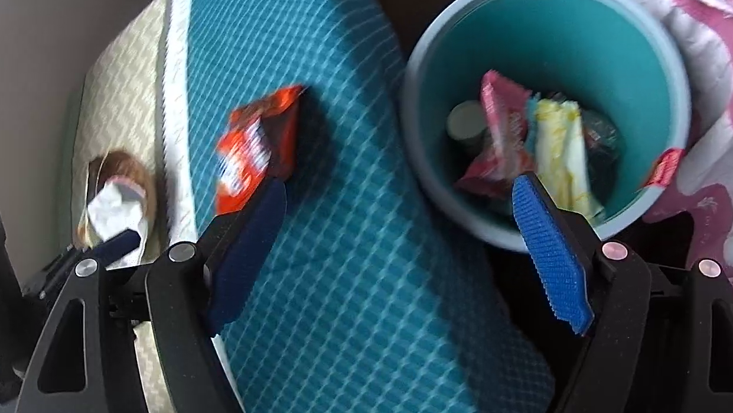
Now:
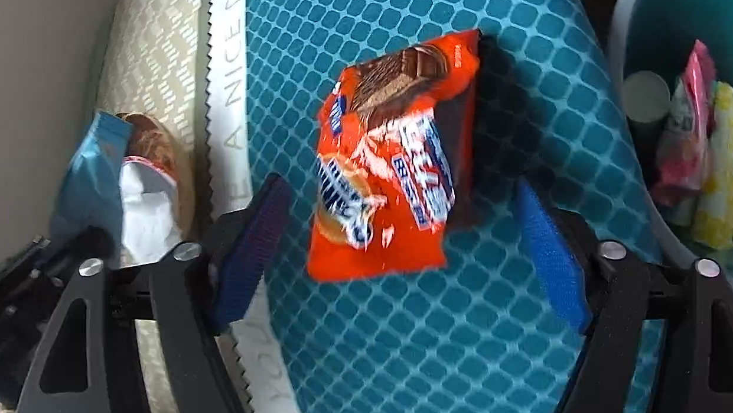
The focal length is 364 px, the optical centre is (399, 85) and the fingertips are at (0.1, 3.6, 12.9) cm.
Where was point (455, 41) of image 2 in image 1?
[285, 92]
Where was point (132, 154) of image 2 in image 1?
[113, 177]
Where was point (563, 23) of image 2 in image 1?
[346, 76]
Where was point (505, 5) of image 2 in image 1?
[318, 69]
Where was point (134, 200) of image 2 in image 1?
[115, 206]
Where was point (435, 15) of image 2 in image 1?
[285, 79]
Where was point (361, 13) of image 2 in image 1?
[249, 81]
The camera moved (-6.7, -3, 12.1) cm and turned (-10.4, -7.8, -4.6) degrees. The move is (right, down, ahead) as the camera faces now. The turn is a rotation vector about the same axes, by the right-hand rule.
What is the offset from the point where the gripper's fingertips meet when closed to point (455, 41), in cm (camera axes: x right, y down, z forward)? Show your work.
Same point in image 1: (285, 92)
Lens distortion: too large to triangulate
Depth by eye ≈ 13.6 cm
Right of the camera = (x − centre x) × depth ÷ focal length = (455 − 399) × 13.6 ÷ 364 = 2.1 cm
Down from the camera = (y − centre y) × depth ÷ focal length = (41 − 85) × 13.6 ÷ 364 = -1.6 cm
From the fingertips = (right, down, depth) − fingertips = (2.1, -1.6, 13.6) − (0.1, 3.6, 12.9) = (2.0, -5.2, 0.7) cm
Between the fingers? no
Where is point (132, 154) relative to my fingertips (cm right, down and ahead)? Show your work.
Same point in image 1: (113, 177)
Lens distortion: too large to triangulate
Depth by eye ≈ 19.9 cm
Right of the camera ≈ -18.6 cm
Down from the camera ≈ 4.8 cm
From the fingertips = (right, down, depth) − fingertips = (-18.6, 4.8, 19.9) − (0.1, 3.6, 12.9) = (-18.7, 1.2, 7.0) cm
Between the fingers? no
